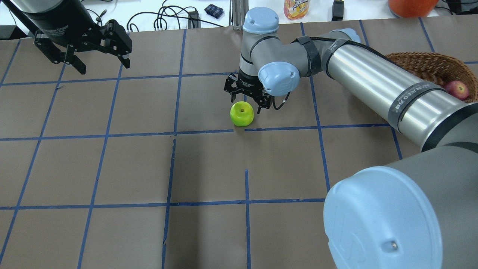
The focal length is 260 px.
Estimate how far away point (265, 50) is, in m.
0.539
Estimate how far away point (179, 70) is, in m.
1.002
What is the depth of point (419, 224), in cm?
20.2
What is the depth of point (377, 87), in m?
0.403
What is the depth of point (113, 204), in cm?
80.2
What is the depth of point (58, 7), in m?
0.370
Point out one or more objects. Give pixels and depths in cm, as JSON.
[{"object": "black power adapter", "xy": [194, 19], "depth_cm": 117.9}, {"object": "dark blue pouch", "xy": [216, 12], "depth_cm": 121.0}]
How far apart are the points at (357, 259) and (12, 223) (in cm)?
99.2
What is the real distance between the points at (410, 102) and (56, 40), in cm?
53.2
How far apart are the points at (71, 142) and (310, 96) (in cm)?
84.9
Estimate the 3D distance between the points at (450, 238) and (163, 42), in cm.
108.9
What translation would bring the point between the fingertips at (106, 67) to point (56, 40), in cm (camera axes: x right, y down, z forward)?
-1.4, -1.0, -12.6
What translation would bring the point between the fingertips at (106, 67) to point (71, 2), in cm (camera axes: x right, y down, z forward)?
2.8, -5.5, -15.5
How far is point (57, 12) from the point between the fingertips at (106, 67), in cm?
16.9
